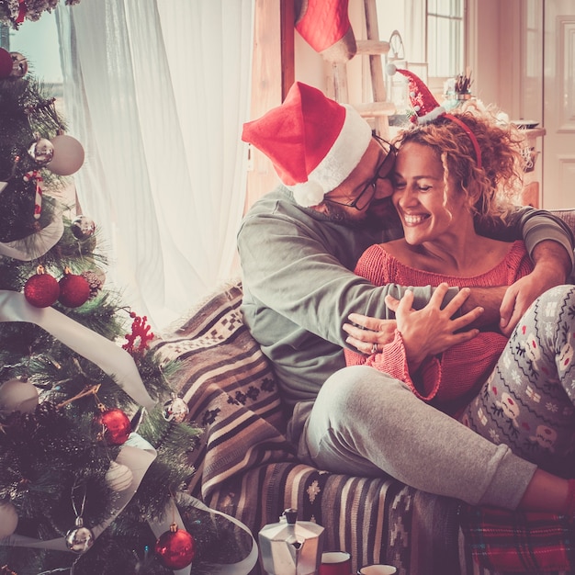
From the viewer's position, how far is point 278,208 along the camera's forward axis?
6.34 ft

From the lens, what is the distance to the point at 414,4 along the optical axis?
184 inches

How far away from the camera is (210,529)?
4.37ft

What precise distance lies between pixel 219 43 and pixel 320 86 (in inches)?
49.8

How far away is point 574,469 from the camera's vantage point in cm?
149

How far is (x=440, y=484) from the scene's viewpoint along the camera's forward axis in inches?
55.2

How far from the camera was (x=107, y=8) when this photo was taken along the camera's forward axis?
2109 mm

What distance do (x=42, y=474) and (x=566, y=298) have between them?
90 cm

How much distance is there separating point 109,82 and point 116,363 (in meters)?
1.21

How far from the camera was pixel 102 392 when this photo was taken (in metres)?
1.20

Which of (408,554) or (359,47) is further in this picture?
(359,47)

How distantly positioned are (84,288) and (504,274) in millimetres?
1017

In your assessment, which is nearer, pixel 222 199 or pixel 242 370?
pixel 242 370

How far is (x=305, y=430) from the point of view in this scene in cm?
170

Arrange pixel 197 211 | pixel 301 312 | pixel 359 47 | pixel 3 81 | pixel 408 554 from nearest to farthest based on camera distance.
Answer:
pixel 3 81 → pixel 408 554 → pixel 301 312 → pixel 197 211 → pixel 359 47

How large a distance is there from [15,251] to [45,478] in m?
0.31

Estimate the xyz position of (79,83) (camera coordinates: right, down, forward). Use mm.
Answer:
(-529, -520, 2033)

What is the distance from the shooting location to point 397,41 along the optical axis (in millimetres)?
4699

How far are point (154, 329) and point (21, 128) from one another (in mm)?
1312

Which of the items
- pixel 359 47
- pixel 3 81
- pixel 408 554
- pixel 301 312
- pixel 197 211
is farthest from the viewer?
pixel 359 47

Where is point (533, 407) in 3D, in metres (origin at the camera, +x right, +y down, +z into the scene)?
(0.44, 0.21, 1.42)

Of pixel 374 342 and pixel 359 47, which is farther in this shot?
pixel 359 47

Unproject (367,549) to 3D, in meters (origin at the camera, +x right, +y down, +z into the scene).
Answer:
(0.15, 0.49, 1.48)
